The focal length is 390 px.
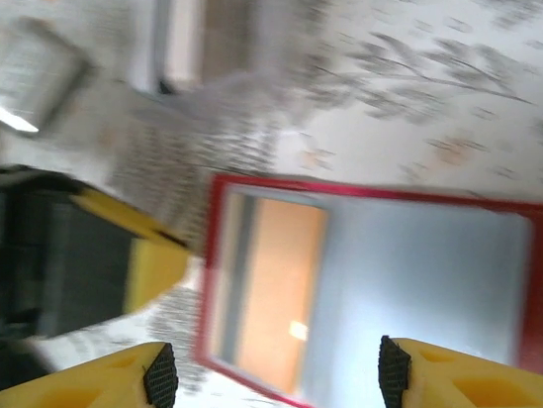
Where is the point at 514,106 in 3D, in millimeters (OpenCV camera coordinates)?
(87, -35, 136)

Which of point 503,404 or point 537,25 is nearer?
point 503,404

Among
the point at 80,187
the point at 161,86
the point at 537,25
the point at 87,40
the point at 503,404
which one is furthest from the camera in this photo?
the point at 87,40

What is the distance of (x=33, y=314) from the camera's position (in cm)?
16.3

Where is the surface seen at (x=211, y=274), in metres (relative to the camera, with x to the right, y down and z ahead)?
(-0.033, 0.038, 0.209)

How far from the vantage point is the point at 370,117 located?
168 mm

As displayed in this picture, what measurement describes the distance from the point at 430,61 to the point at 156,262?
144 mm

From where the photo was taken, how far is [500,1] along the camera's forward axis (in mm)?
141

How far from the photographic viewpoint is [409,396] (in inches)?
2.97

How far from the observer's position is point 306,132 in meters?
0.187

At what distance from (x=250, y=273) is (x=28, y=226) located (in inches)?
3.86

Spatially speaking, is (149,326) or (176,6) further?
(149,326)

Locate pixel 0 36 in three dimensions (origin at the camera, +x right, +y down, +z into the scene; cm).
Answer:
(-10.1, -6.2, 14.3)

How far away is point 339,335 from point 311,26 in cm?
14.6

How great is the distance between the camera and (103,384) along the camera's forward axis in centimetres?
7.0

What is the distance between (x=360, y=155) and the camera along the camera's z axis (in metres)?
0.170

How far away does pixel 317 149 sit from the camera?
183mm

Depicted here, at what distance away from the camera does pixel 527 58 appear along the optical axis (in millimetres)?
135

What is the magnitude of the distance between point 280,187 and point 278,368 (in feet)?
0.282

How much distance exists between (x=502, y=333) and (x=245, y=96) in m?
0.161

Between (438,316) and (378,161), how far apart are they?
0.066m

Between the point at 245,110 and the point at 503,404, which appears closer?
the point at 503,404

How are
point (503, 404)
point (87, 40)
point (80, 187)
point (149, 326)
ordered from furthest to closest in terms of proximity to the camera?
1. point (87, 40)
2. point (149, 326)
3. point (80, 187)
4. point (503, 404)
